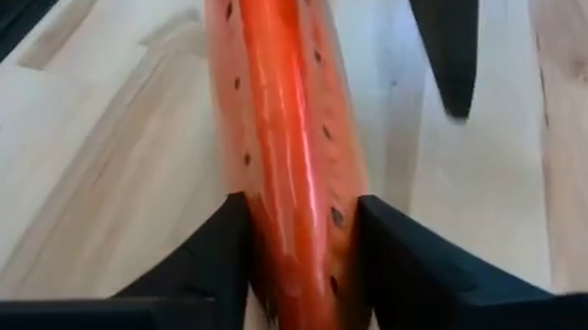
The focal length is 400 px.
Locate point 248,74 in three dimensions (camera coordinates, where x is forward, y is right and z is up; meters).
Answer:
(0.093, -0.011, 0.021)

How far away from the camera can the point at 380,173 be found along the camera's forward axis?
0.139m

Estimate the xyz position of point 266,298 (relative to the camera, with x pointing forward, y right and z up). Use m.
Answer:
(0.088, -0.006, -0.029)

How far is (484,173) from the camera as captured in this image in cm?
13.9

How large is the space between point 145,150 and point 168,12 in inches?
3.08

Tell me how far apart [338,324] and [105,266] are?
0.253 feet

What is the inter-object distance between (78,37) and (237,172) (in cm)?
12.8

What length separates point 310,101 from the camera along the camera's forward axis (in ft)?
0.299

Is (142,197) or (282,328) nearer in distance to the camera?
(282,328)

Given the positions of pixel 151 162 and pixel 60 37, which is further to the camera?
pixel 60 37

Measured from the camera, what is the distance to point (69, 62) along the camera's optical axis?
0.169 m

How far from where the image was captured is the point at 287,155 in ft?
0.284

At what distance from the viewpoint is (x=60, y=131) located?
5.87 inches

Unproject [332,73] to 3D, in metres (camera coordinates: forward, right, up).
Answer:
(0.101, 0.010, 0.023)

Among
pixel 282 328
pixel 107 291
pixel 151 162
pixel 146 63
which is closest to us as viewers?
pixel 282 328

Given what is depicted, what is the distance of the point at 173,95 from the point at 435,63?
9.8cm

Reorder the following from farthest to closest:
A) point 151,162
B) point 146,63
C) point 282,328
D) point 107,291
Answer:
point 146,63, point 151,162, point 107,291, point 282,328

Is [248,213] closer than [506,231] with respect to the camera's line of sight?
Yes

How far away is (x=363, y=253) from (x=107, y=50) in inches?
5.65

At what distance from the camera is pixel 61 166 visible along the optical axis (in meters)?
0.141

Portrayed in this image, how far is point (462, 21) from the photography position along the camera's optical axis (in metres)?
0.104

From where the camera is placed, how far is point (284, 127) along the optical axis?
0.088m

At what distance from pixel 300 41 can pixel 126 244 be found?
0.083 m
